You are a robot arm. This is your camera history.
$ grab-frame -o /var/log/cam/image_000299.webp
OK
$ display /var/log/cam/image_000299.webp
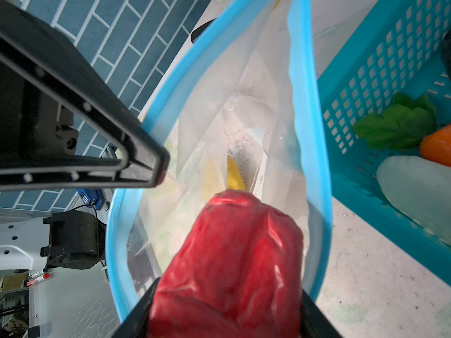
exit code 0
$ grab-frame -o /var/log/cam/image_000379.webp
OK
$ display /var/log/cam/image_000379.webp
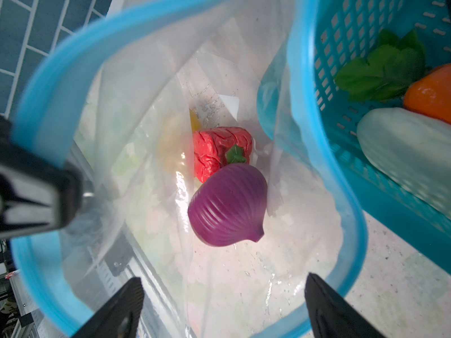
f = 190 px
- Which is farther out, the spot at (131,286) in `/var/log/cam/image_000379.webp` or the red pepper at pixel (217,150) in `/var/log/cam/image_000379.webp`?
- The red pepper at pixel (217,150) in `/var/log/cam/image_000379.webp`
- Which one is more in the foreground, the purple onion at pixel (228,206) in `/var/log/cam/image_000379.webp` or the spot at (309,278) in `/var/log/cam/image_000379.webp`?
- The spot at (309,278) in `/var/log/cam/image_000379.webp`
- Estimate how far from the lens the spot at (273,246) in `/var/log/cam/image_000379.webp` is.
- ~0.238 m
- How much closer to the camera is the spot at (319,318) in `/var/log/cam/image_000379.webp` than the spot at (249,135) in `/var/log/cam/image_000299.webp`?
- 0.245 m
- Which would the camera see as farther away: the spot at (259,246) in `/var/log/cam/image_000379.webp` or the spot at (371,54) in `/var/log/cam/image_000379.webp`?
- The spot at (259,246) in `/var/log/cam/image_000379.webp`
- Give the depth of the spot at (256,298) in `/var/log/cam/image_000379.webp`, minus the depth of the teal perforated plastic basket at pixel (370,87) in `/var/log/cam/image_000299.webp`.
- 0.057 m
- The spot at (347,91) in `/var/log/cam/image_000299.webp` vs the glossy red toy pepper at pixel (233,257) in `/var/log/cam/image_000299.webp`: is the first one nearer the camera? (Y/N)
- N
